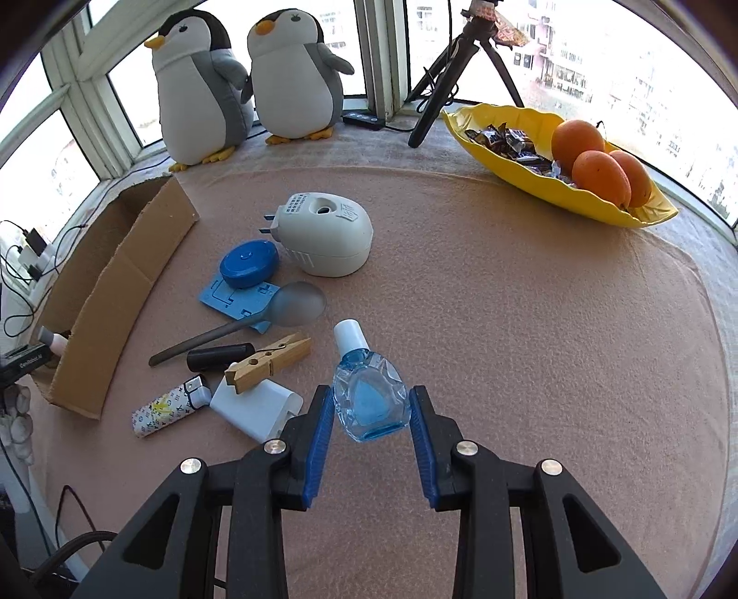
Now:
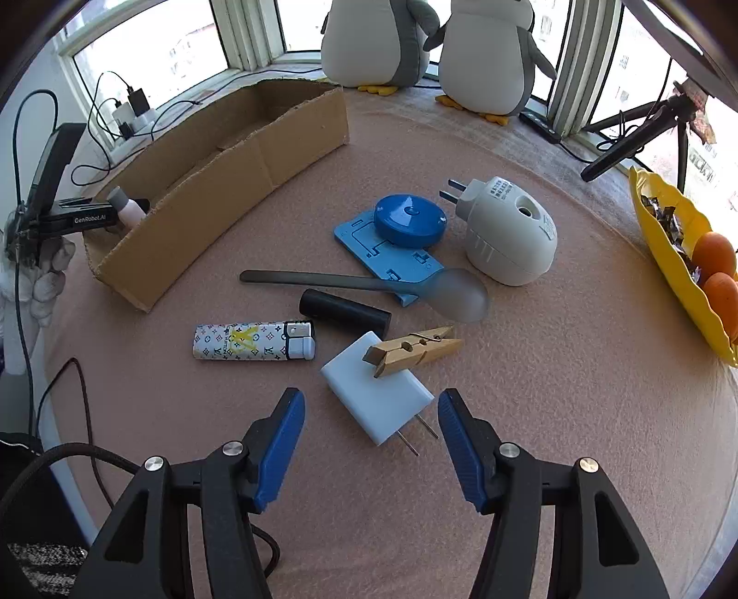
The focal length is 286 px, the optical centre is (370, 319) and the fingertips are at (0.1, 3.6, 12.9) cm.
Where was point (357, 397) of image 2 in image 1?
[238, 415]
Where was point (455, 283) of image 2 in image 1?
[289, 296]
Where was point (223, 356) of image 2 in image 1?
[155, 427]
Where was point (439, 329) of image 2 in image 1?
[286, 337]
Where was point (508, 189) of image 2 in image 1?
[302, 200]
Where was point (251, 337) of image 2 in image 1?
[166, 404]
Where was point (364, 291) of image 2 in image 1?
[228, 335]
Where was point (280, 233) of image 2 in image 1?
[166, 317]
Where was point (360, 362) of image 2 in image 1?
[231, 389]
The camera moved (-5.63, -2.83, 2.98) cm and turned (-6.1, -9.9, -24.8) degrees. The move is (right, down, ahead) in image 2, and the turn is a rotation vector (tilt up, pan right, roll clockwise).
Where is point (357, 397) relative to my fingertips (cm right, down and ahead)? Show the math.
Match in image 1: (238, 415)
Lens distortion: too large to triangulate
Depth: about 12.8 cm
Right of the camera = (x - centre x) * depth / focal length = (357 - 370) * 12.8 / 286 = -0.6 cm
Down from the camera = (y - centre y) * depth / focal length = (397 - 319) * 12.8 / 286 = 3.5 cm
Offset = (right, down, depth) - fingertips = (-0.6, 3.5, 12.8) - (0.1, 3.6, 12.9) = (-0.7, -0.1, -0.1) cm
Between the fingers? yes
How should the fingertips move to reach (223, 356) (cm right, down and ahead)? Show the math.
Match in image 1: (155, 427)
Lens distortion: large, but it mostly cancels out here
Corrected for the turn = (155, 427) rotated by (6.1, 9.9, 24.8) degrees = (210, 308)
Shift in y = 308 - 356 = -48 px
Pixels from centre = 308 - 319 = -11 px
Depth = (focal length * move down - pixels from centre * move ahead) / shift = (286 * (-2.83) - (-11) * 2.98) / (-48) = (-809.38 - (-32.78)) / (-48) = -776.6 / (-48) = 16.2 cm
Right of the camera: about -9.3 cm
Down from the camera: about 2.3 cm
Offset = (right, down, depth) - fingertips = (-9.3, 2.3, 16.2) - (0.1, 3.6, 12.9) = (-9.4, -1.3, 3.3) cm
Between the fingers? no
